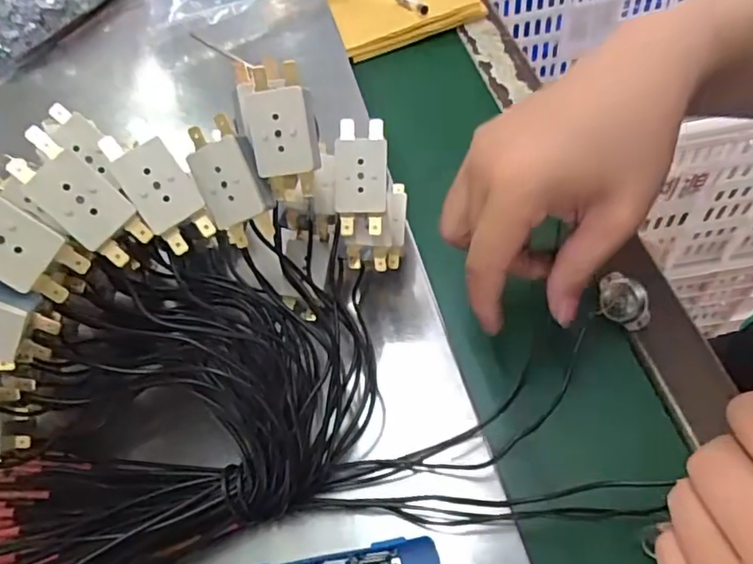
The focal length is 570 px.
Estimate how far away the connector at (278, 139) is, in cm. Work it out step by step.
Opposite edges: (266, 61), (301, 198)
True size ≈ 6.5 cm
Apparent size = √((301 − 266)² + (198 − 61)²) = 141 px
Depth = focal length × true size ÷ apparent size = 570 × 6.5 ÷ 141 = 26.3 cm
